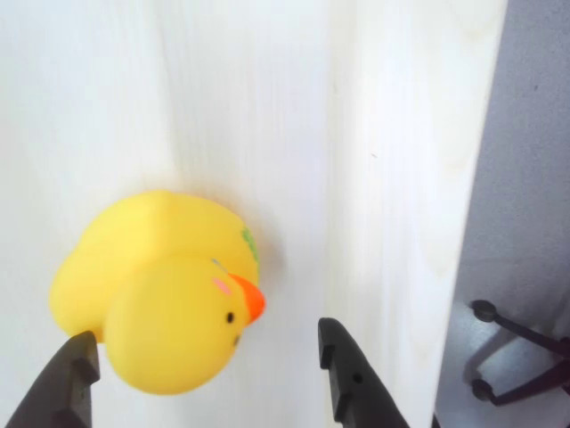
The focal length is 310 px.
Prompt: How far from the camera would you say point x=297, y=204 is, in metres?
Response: Roughly 0.120 m.

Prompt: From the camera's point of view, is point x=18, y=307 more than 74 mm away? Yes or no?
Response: Yes.

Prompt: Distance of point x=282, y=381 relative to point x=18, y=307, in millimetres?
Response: Roughly 115 mm.

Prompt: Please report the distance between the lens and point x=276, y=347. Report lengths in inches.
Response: Roughly 5.4 in.

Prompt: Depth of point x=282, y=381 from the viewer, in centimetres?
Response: Roughly 14.0 cm.

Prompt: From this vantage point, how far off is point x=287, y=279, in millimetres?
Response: Roughly 128 mm.

